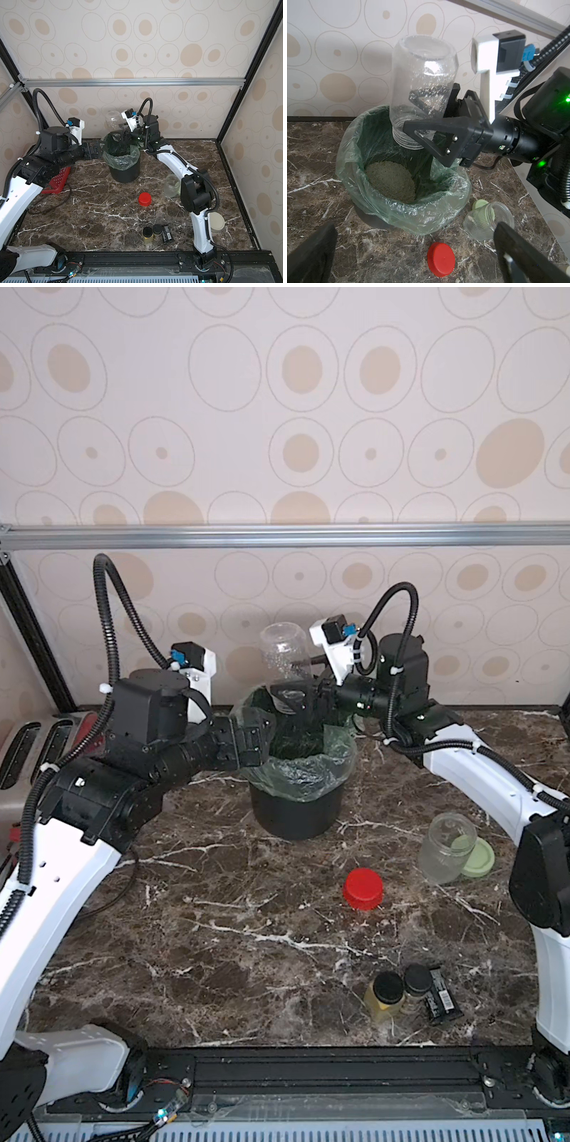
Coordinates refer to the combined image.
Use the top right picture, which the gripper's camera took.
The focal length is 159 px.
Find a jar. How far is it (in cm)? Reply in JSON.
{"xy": [423, 73], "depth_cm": 15.5}
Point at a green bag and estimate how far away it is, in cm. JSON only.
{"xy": [410, 220], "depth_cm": 22.8}
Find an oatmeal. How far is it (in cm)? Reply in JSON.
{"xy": [391, 180], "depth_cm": 45.4}
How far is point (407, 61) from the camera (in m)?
0.153
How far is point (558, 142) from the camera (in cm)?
20.0
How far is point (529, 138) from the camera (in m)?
0.219
